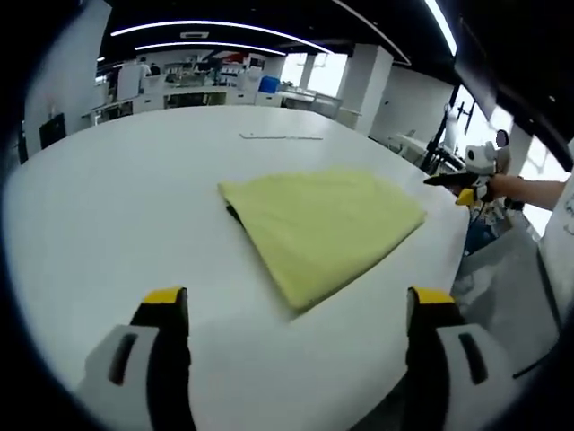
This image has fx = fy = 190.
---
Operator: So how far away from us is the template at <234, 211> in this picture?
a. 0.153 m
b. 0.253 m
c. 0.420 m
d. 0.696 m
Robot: b
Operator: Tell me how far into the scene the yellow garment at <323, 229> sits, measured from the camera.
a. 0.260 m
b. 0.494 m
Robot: a
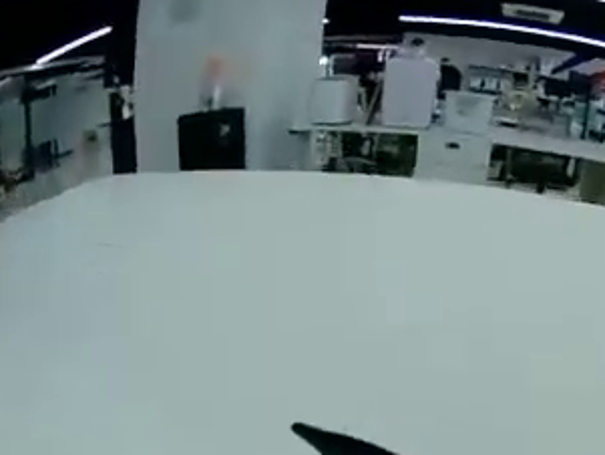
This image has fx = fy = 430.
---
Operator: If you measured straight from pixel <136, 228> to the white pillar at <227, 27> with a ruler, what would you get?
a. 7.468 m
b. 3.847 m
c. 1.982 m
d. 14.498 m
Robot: c
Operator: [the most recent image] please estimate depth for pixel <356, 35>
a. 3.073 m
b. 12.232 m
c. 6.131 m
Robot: c
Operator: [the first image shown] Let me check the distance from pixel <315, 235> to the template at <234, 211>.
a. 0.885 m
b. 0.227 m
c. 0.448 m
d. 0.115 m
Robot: d
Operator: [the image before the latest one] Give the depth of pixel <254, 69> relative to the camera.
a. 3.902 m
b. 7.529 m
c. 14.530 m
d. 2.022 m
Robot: d
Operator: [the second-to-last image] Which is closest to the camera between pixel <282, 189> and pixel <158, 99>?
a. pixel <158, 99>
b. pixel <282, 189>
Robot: b
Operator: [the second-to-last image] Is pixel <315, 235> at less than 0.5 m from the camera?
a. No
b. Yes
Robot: b
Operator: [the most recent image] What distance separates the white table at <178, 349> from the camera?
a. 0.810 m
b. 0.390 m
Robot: b
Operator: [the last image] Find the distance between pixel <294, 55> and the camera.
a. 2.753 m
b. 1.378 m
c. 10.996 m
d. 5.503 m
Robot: a
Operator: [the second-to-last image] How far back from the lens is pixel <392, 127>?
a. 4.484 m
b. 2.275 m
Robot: a
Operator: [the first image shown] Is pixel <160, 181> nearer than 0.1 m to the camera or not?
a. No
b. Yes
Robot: a
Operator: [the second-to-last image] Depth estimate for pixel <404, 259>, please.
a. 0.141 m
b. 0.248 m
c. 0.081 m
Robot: b
